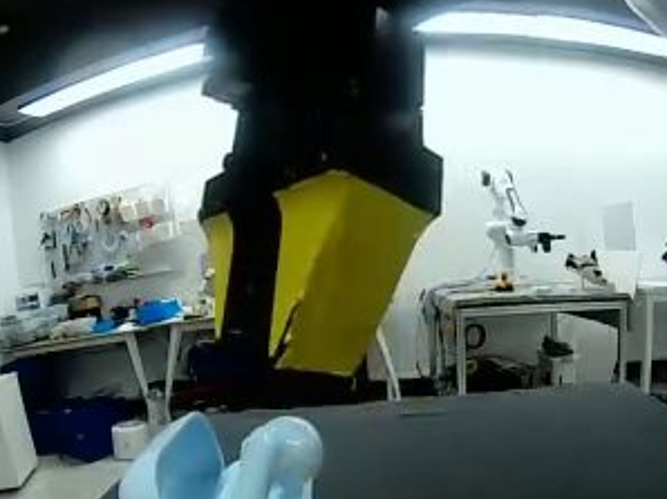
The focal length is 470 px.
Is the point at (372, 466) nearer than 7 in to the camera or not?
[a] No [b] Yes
a
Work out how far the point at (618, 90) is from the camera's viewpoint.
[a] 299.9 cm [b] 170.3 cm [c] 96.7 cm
a
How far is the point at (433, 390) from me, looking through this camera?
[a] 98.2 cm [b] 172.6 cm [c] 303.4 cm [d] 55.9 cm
c
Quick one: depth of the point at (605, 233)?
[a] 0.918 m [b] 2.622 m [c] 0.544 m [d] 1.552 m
b
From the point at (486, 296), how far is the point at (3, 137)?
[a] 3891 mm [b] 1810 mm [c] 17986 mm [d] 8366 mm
a
